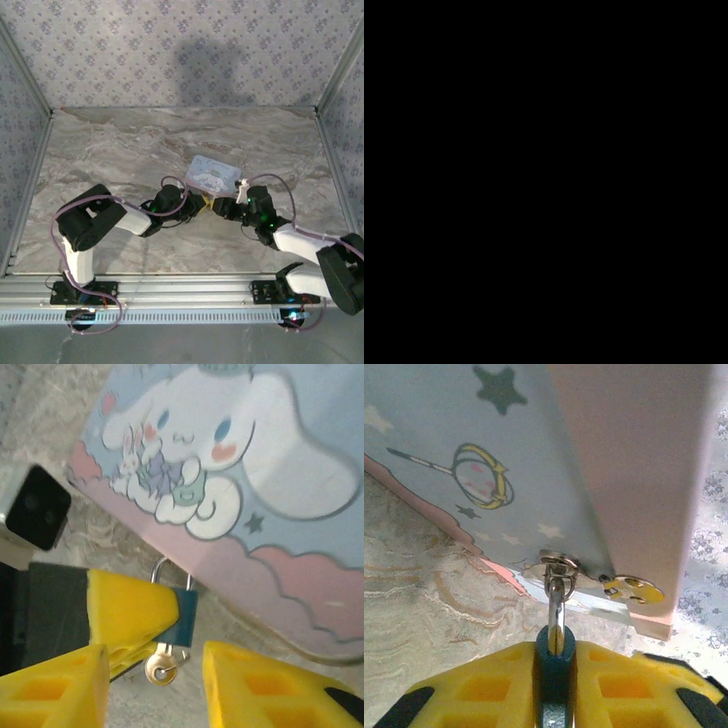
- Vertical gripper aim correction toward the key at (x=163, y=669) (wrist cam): Down.
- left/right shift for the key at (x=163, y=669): Right 0.4 cm.
